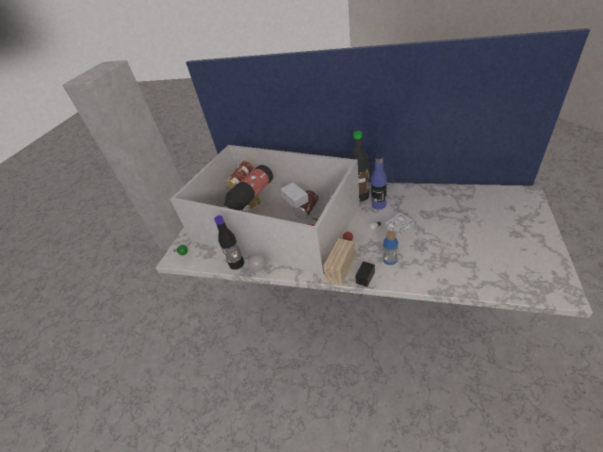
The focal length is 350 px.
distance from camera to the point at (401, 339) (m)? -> about 2.0 metres
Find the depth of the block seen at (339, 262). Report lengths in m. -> about 1.1 metres
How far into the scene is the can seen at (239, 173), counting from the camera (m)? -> about 1.5 metres
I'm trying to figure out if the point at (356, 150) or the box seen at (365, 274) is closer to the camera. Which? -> the box seen at (365, 274)
